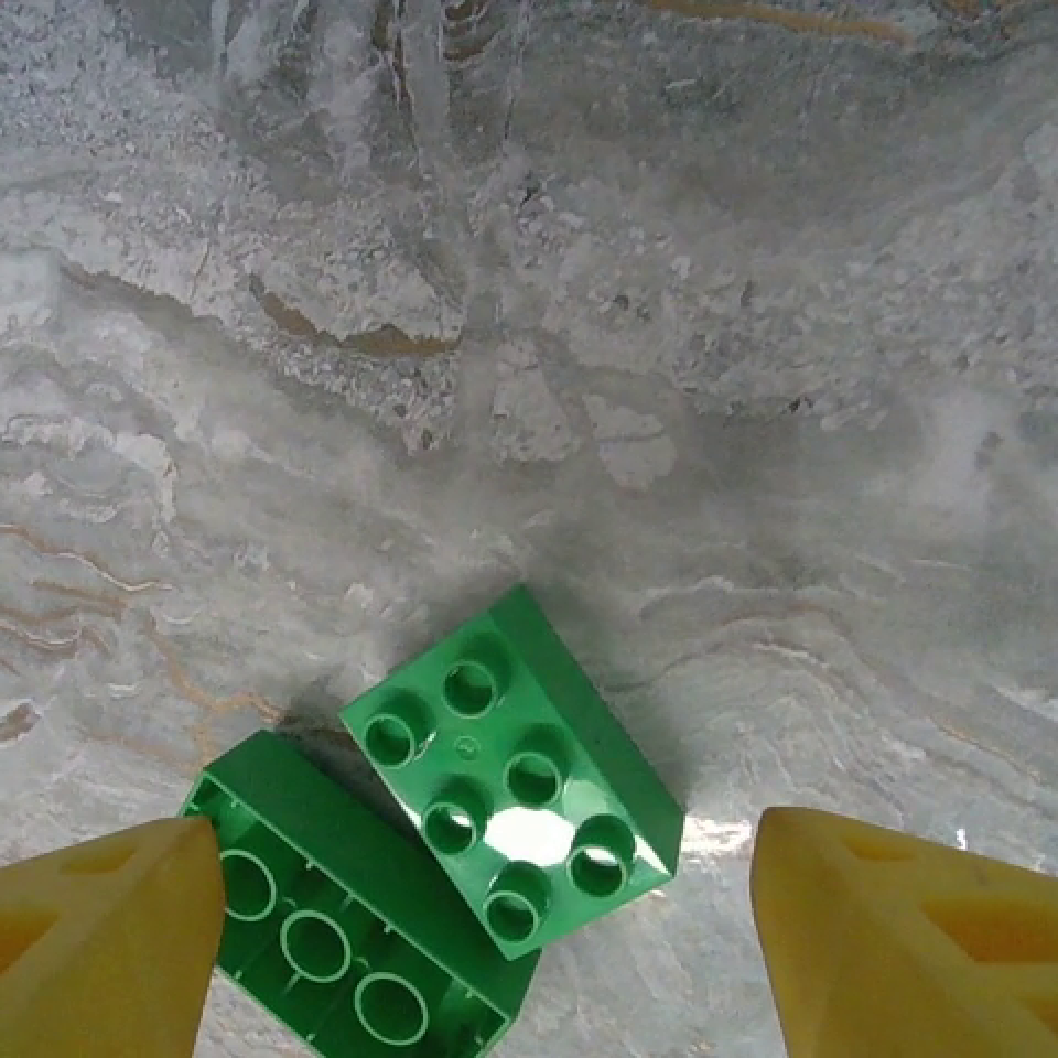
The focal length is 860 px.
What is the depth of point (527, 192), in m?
0.14
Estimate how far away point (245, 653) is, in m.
0.16
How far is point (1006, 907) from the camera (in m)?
0.07
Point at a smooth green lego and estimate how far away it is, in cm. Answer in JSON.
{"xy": [527, 787], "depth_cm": 12.7}
